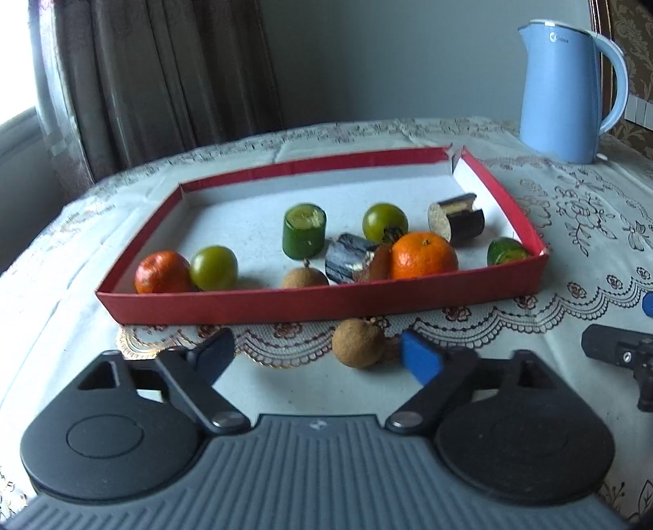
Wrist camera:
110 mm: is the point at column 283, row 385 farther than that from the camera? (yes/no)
yes

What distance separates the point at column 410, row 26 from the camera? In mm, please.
Maybe 798 mm.

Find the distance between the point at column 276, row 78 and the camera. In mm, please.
Maybe 1122 mm.

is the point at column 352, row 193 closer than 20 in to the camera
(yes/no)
yes

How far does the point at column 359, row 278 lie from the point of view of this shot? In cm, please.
Roughly 17.2 cm.

